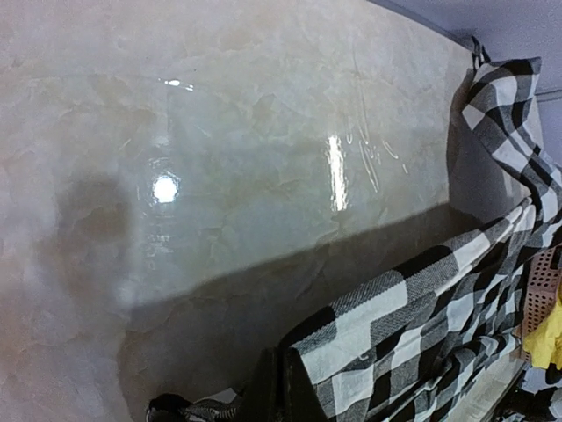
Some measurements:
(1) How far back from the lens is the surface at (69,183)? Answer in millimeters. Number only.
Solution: 137
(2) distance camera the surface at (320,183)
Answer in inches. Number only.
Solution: 8.3
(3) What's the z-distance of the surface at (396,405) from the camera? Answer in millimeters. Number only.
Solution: 245
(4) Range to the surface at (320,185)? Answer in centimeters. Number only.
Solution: 21.1
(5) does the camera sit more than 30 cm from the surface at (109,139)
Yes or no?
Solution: no
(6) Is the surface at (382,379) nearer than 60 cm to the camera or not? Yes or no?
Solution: yes
